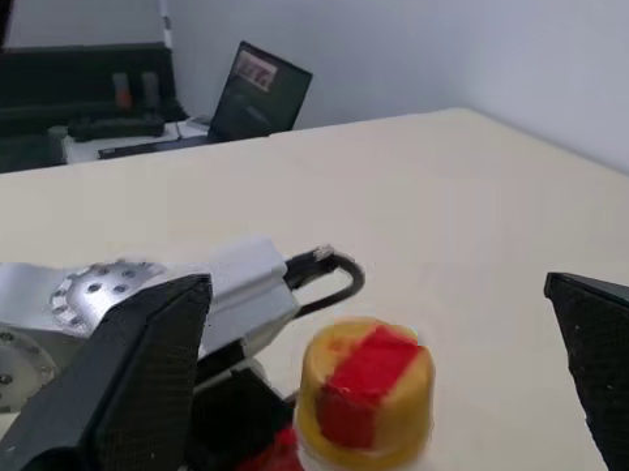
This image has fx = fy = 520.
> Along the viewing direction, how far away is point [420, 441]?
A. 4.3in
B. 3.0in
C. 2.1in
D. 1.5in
A
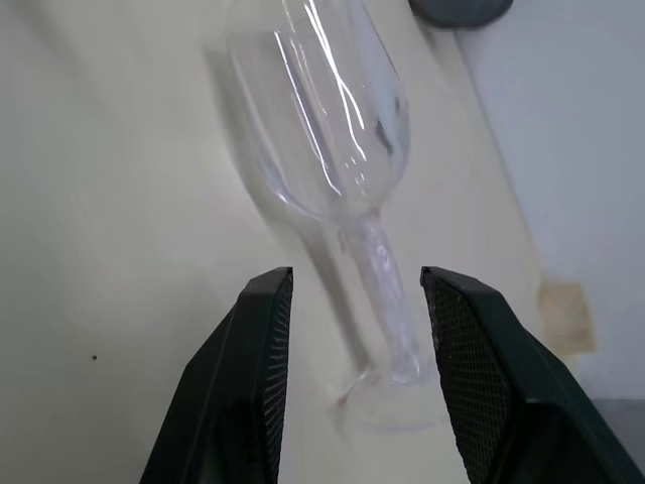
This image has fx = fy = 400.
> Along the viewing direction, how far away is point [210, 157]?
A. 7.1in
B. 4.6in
A
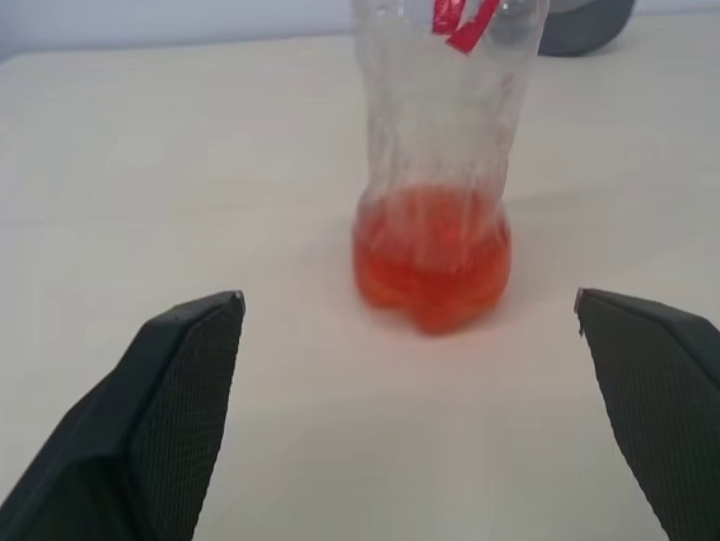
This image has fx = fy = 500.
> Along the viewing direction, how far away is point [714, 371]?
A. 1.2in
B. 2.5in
B
